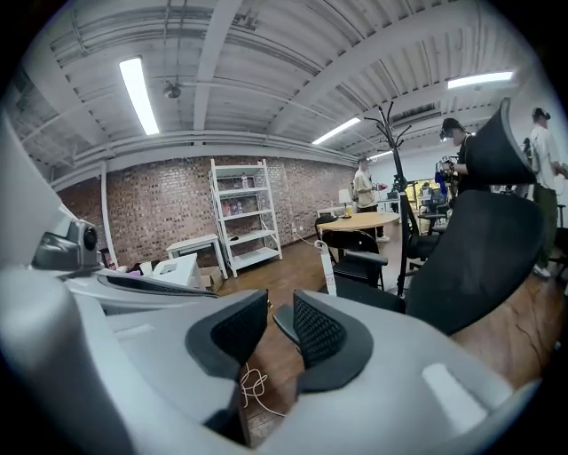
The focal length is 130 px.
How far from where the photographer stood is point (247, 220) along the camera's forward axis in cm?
278.2

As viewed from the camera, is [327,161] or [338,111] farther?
[327,161]

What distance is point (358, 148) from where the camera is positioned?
13.517 feet

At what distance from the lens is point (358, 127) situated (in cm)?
259.5

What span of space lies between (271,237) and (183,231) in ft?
6.002

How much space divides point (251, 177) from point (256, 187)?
238mm

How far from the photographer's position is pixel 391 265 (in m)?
1.562

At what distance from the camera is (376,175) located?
423.5 centimetres

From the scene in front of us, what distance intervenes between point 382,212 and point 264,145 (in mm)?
2716

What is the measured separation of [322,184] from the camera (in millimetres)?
4011

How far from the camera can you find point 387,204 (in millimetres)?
4272

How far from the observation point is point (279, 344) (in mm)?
820

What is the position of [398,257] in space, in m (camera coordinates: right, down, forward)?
(1.871, 0.533, 1.691)

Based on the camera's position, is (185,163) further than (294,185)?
No

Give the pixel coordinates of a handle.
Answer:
(329, 265)

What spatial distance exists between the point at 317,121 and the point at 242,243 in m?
3.279

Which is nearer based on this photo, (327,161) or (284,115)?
(284,115)

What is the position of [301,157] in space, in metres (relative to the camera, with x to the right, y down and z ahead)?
(0.572, -1.881, 3.561)
